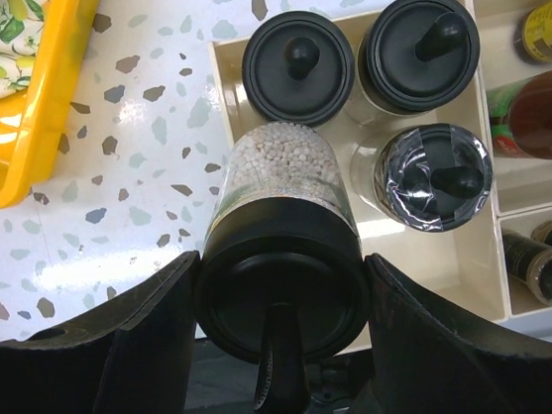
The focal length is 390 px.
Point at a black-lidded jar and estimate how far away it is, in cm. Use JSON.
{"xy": [297, 66], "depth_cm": 18.2}
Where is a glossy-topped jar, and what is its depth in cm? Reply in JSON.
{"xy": [435, 176], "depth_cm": 20.6}
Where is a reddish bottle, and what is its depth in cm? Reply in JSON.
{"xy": [535, 101], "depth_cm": 21.9}
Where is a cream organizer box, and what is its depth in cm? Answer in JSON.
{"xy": [438, 259], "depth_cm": 33.4}
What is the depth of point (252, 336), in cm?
12.9
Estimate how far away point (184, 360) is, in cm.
12.1
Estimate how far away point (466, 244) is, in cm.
31.0
